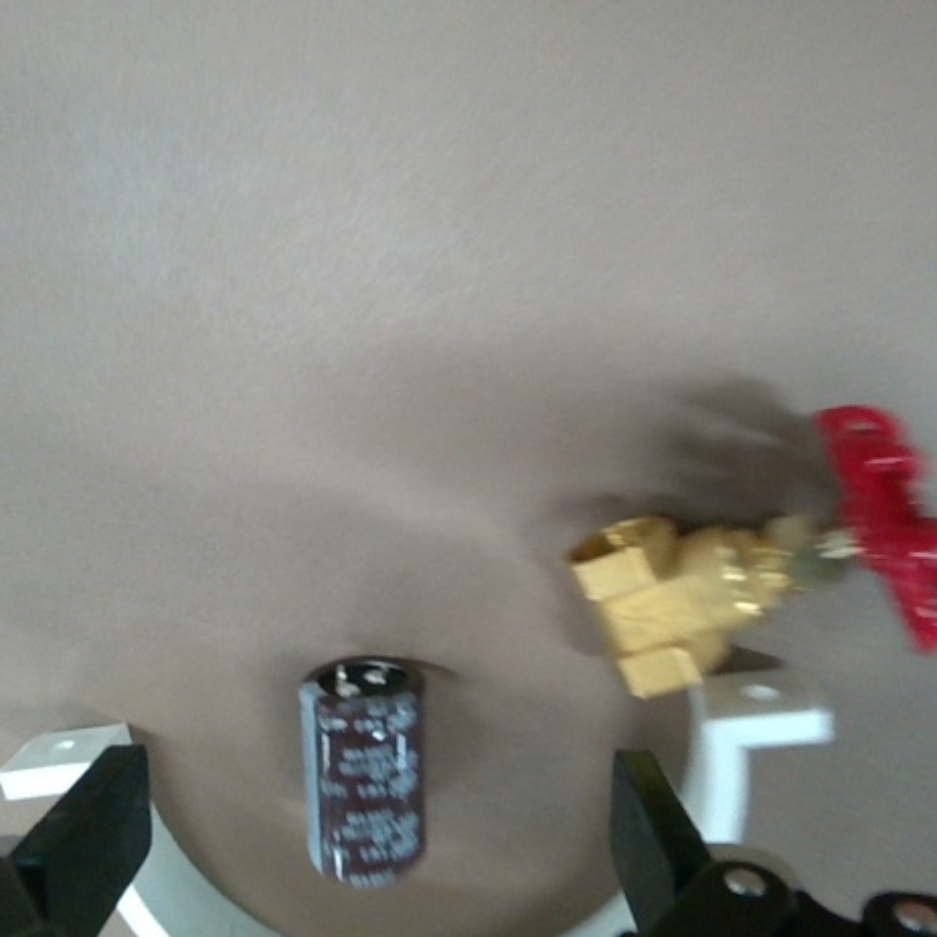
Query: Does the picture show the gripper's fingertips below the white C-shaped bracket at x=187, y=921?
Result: no
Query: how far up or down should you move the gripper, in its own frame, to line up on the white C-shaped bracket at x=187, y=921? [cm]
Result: 5.4 cm down
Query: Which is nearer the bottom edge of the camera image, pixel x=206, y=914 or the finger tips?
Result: pixel x=206, y=914
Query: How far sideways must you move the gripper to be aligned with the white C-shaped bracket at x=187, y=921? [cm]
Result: 5.4 cm to the left
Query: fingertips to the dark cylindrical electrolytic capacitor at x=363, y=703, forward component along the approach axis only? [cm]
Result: 1.6 cm
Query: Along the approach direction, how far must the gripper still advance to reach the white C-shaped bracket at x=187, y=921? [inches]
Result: 1.4 in
